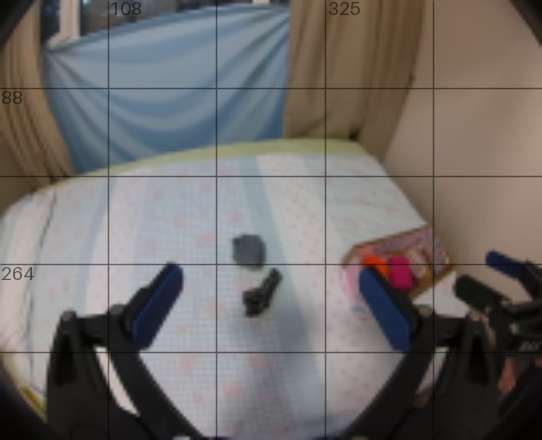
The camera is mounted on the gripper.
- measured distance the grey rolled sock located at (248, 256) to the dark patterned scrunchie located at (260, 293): 88 mm.
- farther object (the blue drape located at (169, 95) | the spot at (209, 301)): The blue drape located at (169, 95).
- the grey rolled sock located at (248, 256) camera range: 450 mm.
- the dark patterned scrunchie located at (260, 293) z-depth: 438 mm.
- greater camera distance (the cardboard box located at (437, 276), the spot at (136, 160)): The spot at (136, 160).
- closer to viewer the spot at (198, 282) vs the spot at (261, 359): The spot at (261, 359).
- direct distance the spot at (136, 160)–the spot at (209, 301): 876 mm.
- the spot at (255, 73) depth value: 783 mm.
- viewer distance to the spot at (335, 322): 425 mm.
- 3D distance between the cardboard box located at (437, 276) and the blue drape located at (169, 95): 1234 mm.
